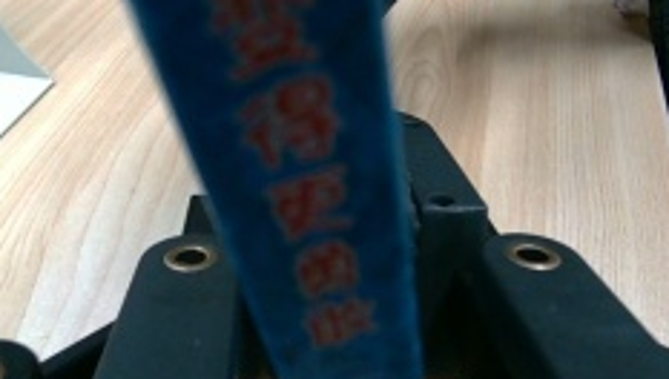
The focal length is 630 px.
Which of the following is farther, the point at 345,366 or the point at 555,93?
the point at 555,93

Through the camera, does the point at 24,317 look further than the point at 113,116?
No

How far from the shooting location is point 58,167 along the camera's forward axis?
0.297 metres

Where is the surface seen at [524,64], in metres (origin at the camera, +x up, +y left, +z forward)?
(0.068, -0.102, 0.347)

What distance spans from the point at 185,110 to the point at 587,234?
0.799 ft

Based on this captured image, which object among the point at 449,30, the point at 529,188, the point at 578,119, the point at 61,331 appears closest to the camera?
the point at 61,331

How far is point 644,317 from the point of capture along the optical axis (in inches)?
9.06

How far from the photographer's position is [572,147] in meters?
0.297

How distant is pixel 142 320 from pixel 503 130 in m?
0.266

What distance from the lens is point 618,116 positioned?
312mm

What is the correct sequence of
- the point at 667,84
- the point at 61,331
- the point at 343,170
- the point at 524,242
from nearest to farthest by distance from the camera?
the point at 343,170, the point at 524,242, the point at 61,331, the point at 667,84

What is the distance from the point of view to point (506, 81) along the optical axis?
33.6cm

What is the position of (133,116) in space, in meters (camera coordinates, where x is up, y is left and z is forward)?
(0.039, 0.108, 0.325)

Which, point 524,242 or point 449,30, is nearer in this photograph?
point 524,242

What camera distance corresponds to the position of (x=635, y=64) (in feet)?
1.125

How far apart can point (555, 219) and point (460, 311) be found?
0.643ft

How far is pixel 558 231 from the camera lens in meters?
0.260

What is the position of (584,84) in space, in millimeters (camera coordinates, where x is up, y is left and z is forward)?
(54, -128, 332)

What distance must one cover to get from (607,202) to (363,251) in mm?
244

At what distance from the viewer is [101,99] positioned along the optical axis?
0.338 meters

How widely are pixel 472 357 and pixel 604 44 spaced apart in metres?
0.323

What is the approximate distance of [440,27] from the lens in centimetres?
37.9

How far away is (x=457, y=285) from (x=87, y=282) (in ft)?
0.660
